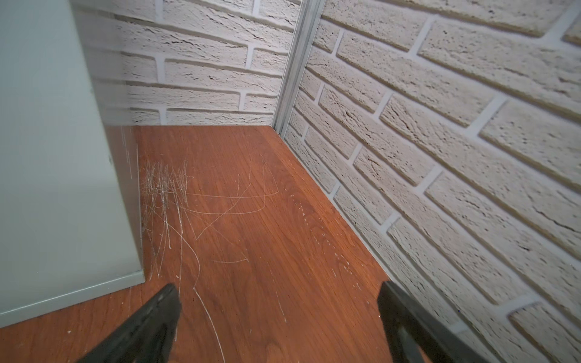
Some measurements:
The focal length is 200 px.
Depth comparison of the surface at x=197, y=279 and the surface at x=169, y=175: the farther is the surface at x=169, y=175.
For the surface at x=371, y=34 versus the surface at x=466, y=37, closer to the camera is the surface at x=466, y=37.
Judging by eye, the surface at x=281, y=17 is 423 millimeters from the camera.
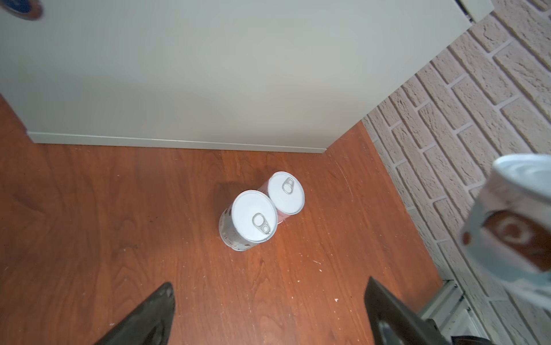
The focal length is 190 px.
Depth comparison of the surface at x=289, y=278 and the surface at x=454, y=321: the farther is the surface at x=454, y=321.
For the surface at x=232, y=80 versus the surface at x=463, y=329, closer to the camera is the surface at x=232, y=80.
Judging by eye, the surface at x=396, y=94 is 684 millimeters from the camera.
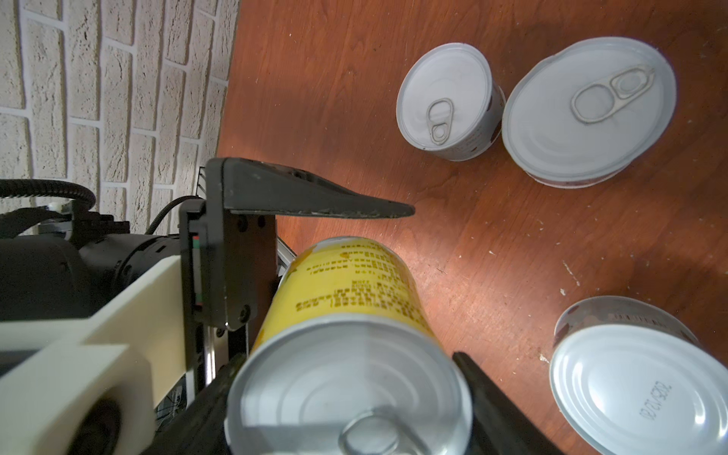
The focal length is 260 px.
Depth comparison of the surface at x=533, y=330 and the surface at x=512, y=416: the farther is the surface at x=533, y=330.
For the surface at x=589, y=317 versus the surface at x=286, y=141, closer to the camera is the surface at x=589, y=317.
Judging by eye, the surface at x=355, y=410 is 69 millimeters from the camera.
